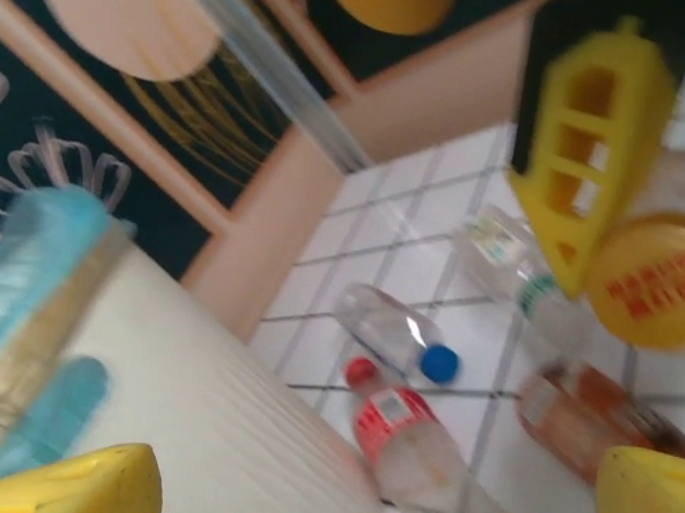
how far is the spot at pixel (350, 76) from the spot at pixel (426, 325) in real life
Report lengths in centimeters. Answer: 50.0
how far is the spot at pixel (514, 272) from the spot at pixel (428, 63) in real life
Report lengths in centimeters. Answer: 43.8
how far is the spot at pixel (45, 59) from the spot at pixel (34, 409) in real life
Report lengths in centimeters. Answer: 56.4
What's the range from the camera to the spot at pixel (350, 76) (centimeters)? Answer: 84.9
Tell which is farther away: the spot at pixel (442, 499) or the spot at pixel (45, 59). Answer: spot at pixel (45, 59)
